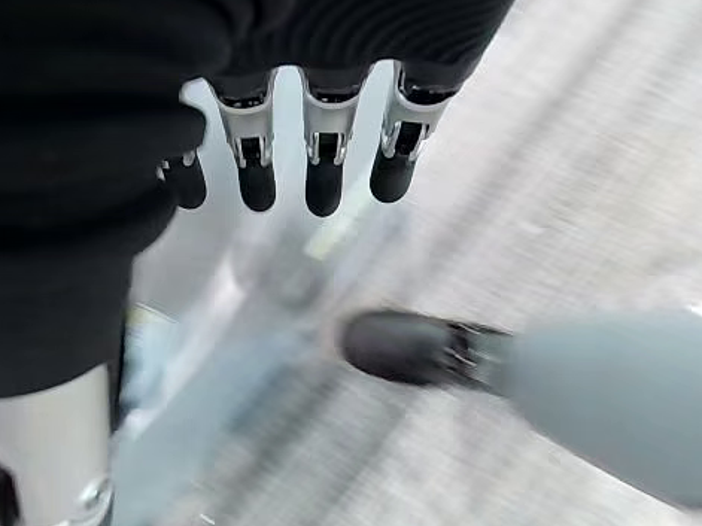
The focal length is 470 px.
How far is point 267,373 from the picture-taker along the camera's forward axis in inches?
17.46

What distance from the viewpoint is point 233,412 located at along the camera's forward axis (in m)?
0.424

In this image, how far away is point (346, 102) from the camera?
13.4 centimetres

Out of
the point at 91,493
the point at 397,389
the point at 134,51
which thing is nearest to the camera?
the point at 134,51

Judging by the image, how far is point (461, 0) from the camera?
7.8cm

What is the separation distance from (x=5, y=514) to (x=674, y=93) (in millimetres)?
731

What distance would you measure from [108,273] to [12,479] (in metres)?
0.037

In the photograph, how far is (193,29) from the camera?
55 mm

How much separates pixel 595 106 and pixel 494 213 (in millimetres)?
183

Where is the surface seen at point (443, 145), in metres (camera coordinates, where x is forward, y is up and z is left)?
(0.566, 0.129, -0.100)

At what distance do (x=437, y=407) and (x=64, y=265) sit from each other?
45.5cm

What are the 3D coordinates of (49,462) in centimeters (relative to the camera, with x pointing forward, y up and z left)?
(6.4, -3.0, 4.6)

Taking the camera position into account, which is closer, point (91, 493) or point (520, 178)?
point (91, 493)

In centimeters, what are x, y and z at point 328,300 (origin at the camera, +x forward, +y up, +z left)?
(47.2, -3.7, 2.3)

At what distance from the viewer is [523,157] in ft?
1.881

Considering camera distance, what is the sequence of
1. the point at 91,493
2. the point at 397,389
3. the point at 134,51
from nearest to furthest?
the point at 134,51
the point at 91,493
the point at 397,389

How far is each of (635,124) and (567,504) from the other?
0.423 m

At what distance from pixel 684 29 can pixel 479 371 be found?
511 mm

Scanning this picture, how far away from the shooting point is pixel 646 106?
0.610 meters

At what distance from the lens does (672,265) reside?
551mm

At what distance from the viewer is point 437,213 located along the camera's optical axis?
1.752 feet

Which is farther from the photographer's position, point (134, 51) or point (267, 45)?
point (267, 45)

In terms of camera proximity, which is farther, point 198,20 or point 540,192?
point 540,192
